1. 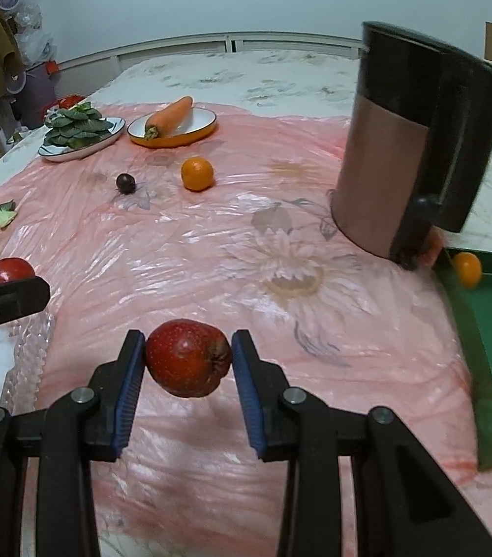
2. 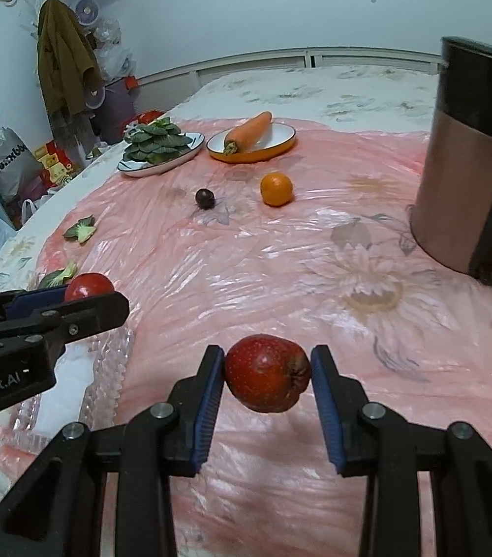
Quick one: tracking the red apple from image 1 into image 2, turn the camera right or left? right
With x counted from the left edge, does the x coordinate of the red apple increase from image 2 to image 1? no
